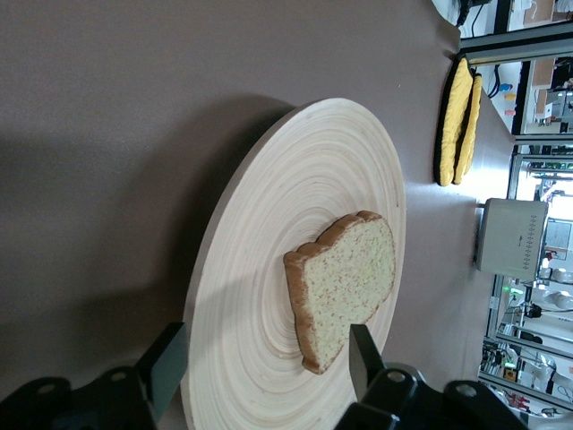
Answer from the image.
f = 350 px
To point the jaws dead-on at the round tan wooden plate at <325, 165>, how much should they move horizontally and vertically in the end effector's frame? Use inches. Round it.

2 in right / 4 in up

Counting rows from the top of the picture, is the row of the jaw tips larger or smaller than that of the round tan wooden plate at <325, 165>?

larger

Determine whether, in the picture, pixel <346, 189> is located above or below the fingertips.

above

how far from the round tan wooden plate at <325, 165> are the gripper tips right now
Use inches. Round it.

7 in

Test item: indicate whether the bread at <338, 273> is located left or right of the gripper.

right

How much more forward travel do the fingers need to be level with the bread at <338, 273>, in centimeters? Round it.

15 cm

